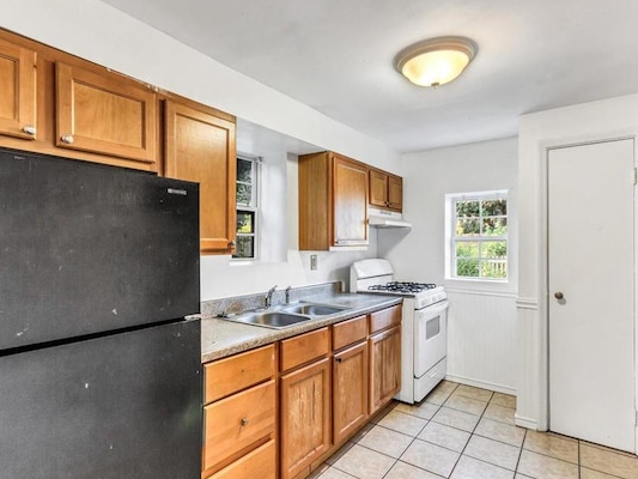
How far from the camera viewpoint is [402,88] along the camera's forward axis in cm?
230

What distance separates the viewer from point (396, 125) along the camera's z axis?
9.89ft

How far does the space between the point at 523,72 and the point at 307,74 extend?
48.4 inches

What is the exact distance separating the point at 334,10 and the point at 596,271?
94.8 inches

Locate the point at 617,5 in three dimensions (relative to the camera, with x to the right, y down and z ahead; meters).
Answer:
(1.22, -0.96, 1.51)

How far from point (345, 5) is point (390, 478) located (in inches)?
96.1

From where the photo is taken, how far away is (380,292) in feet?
10.7

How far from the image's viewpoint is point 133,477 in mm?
1125

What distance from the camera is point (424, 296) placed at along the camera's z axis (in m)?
3.18

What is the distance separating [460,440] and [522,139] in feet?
7.36

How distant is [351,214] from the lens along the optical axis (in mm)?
3052

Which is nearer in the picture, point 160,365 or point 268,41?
point 160,365

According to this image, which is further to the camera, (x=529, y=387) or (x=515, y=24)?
(x=529, y=387)

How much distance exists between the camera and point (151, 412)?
1179 mm

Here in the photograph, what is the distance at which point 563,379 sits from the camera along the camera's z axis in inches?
104

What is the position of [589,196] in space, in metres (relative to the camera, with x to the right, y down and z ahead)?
(1.88, -0.29, 2.56)

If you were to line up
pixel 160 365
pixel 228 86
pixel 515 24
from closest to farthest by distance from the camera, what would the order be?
pixel 160 365 < pixel 515 24 < pixel 228 86

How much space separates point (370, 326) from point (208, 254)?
1.37 metres

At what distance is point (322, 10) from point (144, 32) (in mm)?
803

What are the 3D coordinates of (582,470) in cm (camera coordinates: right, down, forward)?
(158, 139, 221)

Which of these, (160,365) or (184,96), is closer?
(160,365)

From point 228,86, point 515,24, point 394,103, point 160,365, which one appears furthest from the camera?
point 394,103

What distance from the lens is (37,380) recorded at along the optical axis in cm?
93
